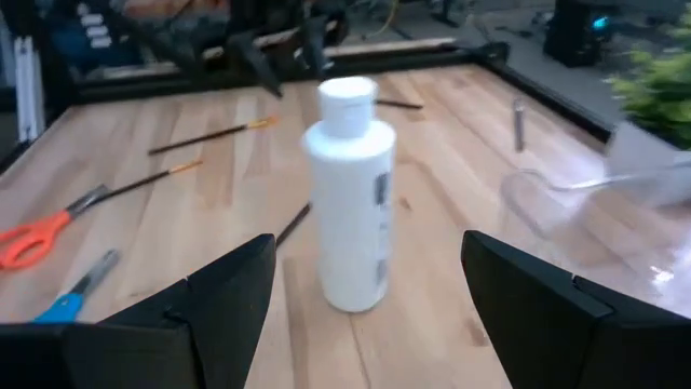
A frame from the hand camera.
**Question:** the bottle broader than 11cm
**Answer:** No.

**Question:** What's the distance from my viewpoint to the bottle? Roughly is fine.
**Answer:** 19cm.

